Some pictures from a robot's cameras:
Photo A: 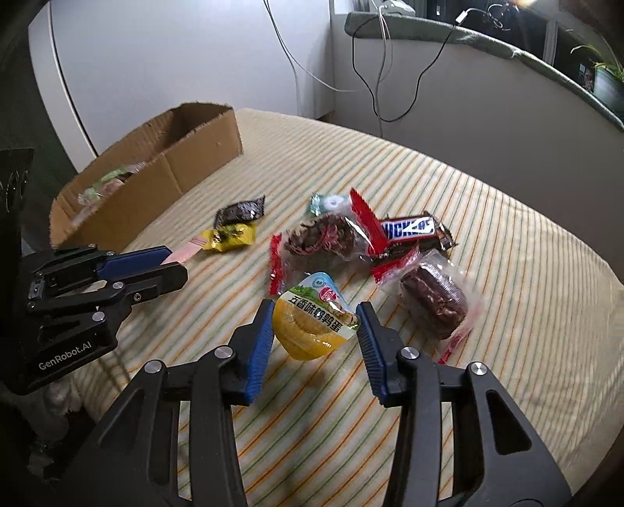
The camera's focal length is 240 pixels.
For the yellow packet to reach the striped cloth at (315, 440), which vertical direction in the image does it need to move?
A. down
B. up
A. down
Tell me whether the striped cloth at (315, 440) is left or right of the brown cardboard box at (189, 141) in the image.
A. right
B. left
A. right
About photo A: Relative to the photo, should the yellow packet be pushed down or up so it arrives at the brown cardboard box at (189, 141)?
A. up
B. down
A. up
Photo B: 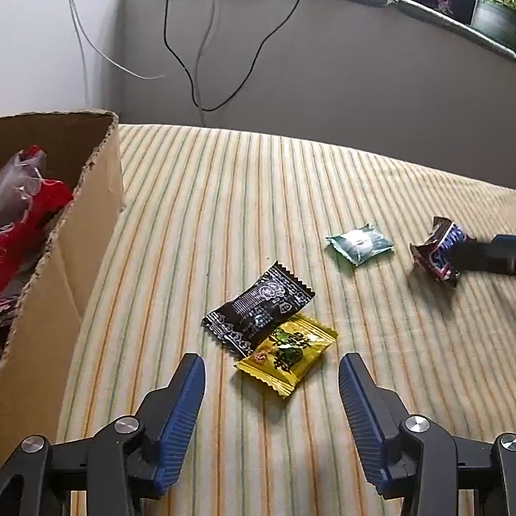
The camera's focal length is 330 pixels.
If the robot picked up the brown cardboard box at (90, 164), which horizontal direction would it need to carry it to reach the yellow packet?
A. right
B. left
A. right
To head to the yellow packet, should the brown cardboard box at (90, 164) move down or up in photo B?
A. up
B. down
B. down
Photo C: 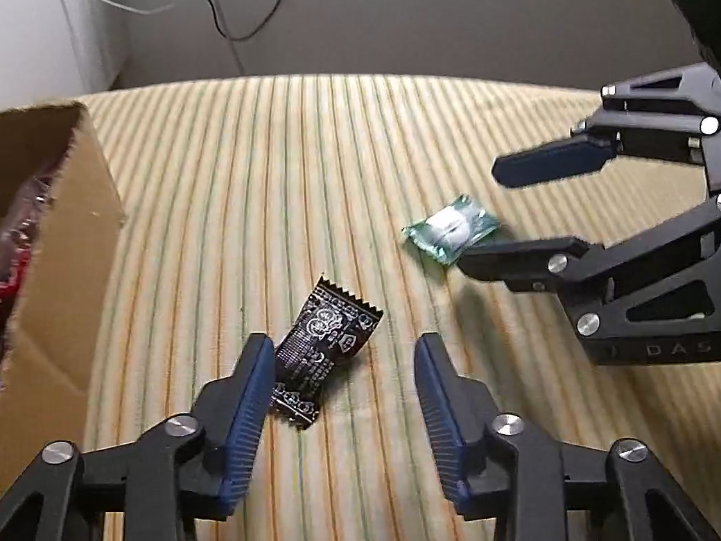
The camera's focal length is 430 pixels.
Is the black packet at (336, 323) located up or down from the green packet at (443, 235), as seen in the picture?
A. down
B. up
A. down
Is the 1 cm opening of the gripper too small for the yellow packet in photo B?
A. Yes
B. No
A. Yes
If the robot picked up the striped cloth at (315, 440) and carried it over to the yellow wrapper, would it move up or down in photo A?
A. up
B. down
A. up
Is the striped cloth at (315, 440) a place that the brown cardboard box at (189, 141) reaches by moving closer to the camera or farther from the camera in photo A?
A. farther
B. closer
B. closer
